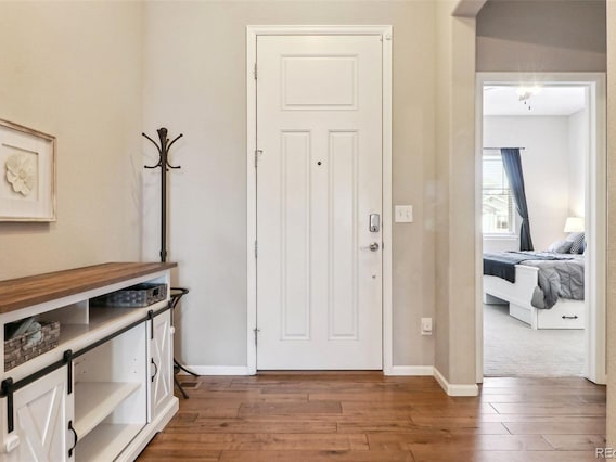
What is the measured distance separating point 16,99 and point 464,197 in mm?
2413

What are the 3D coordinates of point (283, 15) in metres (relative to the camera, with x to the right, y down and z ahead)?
(-0.18, -1.57, 2.68)

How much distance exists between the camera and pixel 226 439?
6.17 feet

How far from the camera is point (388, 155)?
104 inches

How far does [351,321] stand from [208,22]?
2421 millimetres

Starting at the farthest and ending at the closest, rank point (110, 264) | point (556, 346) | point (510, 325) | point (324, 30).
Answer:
point (510, 325) > point (556, 346) > point (324, 30) > point (110, 264)

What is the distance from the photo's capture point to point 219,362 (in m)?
2.73

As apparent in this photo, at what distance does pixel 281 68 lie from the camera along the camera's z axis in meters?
2.69

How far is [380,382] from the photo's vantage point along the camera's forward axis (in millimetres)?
2548

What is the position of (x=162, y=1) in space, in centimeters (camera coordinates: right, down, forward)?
(-106, -166, 270)

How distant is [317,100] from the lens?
2.69 m

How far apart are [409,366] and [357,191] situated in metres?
1.33

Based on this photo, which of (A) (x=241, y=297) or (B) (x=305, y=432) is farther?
(A) (x=241, y=297)

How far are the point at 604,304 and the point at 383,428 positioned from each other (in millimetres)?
1854

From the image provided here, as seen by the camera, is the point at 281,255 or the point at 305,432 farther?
the point at 281,255

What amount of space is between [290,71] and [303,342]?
1.99 metres

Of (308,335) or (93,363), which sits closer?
(93,363)

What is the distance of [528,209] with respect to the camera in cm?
653

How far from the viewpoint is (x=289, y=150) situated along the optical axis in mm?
2693

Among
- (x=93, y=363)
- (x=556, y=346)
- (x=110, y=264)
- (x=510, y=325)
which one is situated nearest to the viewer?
(x=93, y=363)

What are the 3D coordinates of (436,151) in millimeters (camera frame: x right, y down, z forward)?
(926, -573, 2616)

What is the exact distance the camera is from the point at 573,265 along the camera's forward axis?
13.1 feet

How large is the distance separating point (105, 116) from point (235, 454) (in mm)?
2051
